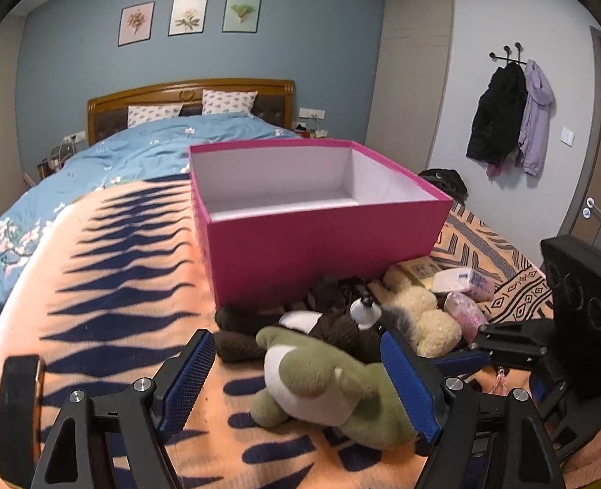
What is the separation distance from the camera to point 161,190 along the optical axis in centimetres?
44.5

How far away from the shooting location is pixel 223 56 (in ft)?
5.261

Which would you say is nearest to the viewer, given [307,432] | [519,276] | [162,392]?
[162,392]

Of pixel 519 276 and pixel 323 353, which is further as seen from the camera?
pixel 519 276

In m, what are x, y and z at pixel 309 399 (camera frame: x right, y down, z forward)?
(0.005, 0.085, 0.123)

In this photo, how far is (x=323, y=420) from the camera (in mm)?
128

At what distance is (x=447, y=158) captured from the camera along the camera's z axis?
160.1 centimetres

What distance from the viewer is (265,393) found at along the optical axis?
0.515 feet

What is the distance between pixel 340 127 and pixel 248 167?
87.28 inches

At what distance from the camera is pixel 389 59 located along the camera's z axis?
183.2 centimetres

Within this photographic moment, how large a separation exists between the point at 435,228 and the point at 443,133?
1.764m

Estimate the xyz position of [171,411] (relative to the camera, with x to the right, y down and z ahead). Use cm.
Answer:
(-3.8, 4.8, 5.6)

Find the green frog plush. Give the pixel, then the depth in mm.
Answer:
(330,383), 121 mm

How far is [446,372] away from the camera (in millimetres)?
144

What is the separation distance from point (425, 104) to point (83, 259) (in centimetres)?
221.2

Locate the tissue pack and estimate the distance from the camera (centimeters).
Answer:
(463, 281), 22.6 centimeters

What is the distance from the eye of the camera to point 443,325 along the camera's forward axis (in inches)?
7.84

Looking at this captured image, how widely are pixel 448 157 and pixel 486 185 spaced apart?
1.254 feet

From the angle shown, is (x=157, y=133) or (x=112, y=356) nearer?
(x=112, y=356)
